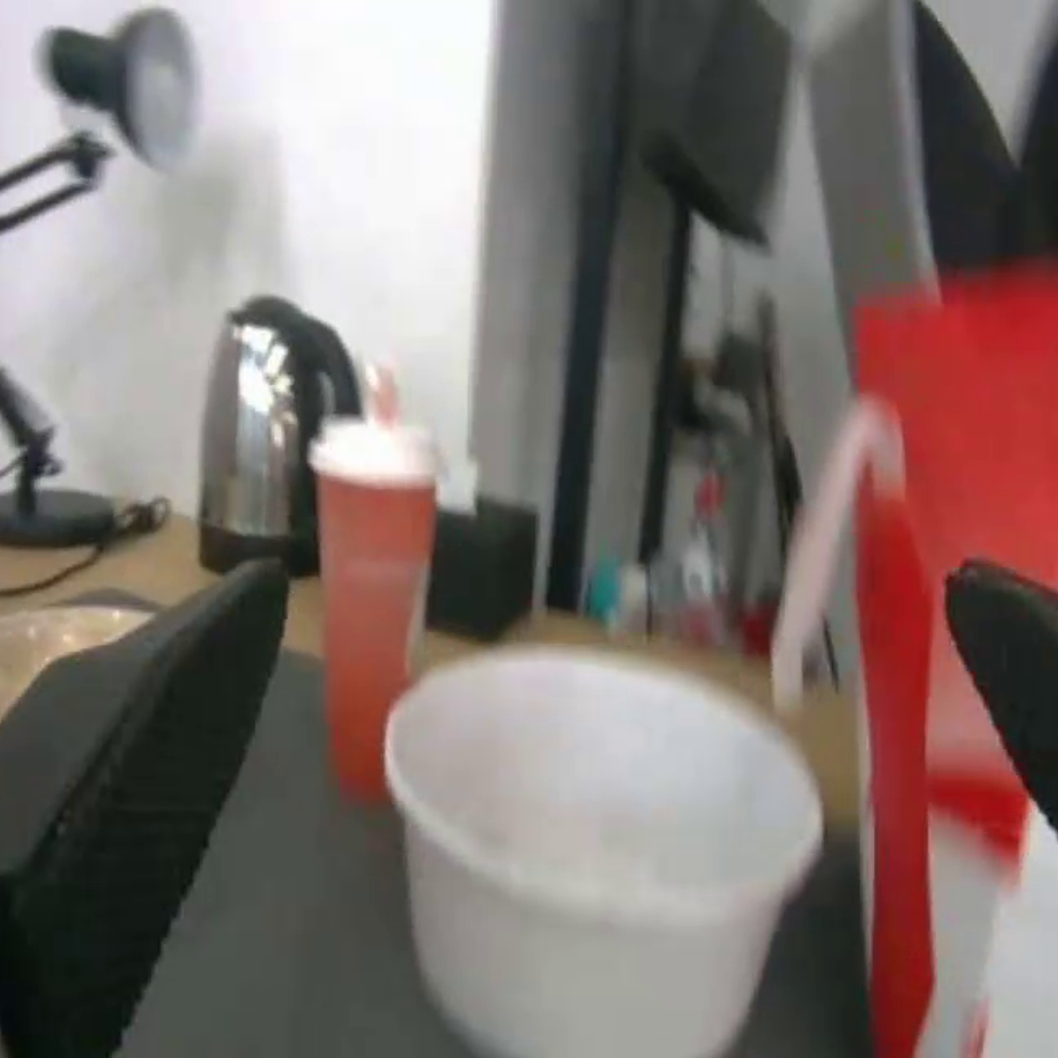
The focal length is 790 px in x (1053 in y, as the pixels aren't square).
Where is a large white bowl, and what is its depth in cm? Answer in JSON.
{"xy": [615, 826], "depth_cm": 53.3}
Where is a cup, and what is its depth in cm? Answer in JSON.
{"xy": [377, 468], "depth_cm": 48.8}
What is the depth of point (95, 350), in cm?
111.8
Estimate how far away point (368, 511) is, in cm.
49.5
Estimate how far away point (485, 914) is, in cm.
34.2
